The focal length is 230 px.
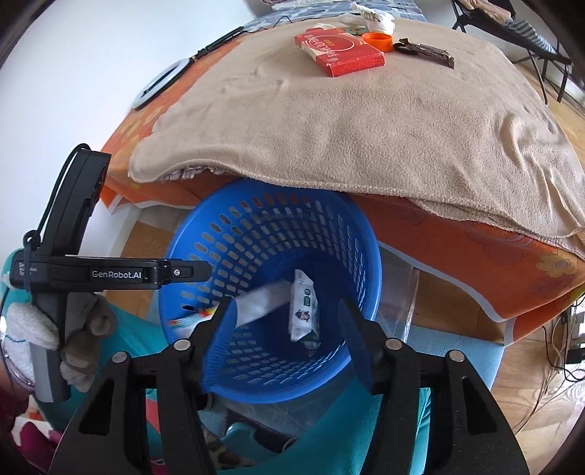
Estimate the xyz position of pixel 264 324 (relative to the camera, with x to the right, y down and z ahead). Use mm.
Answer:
(-44, 153, 402)

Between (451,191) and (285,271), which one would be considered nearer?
(451,191)

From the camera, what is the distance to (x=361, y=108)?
0.565 feet

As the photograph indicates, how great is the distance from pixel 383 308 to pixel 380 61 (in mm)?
389

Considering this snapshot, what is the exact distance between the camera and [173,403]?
0.043m

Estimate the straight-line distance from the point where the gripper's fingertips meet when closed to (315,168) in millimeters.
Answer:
101

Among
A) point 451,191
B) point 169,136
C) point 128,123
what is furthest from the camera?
point 128,123

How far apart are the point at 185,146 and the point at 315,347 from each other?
1.134ft

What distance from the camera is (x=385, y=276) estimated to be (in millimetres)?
389

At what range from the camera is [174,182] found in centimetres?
33.4

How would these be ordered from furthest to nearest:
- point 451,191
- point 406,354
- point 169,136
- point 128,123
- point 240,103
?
point 128,123 → point 169,136 → point 240,103 → point 451,191 → point 406,354

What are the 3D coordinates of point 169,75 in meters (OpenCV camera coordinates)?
(-0.349, -0.492, 0.451)

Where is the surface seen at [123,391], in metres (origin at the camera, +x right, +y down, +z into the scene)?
(-0.050, 0.045, 0.043)

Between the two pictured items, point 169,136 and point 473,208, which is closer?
point 473,208

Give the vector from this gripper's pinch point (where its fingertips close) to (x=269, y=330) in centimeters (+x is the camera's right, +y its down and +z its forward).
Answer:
(-3.6, 12.4, 26.4)

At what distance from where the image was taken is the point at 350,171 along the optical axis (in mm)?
153

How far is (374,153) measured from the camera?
15.0 cm

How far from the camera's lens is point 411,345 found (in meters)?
0.326

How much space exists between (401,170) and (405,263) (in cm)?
29.6

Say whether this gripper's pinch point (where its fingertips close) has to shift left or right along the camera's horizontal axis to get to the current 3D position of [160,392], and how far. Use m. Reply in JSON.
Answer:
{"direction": "left", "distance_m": 0.037}

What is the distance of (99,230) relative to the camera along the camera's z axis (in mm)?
624

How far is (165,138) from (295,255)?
297mm

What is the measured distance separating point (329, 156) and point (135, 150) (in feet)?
1.054

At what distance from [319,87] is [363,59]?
0.227 feet

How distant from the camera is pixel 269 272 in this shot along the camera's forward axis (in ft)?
1.346

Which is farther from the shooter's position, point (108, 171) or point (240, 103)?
point (108, 171)

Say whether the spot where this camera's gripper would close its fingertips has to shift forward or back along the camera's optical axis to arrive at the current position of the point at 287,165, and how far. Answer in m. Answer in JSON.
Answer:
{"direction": "forward", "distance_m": 0.044}
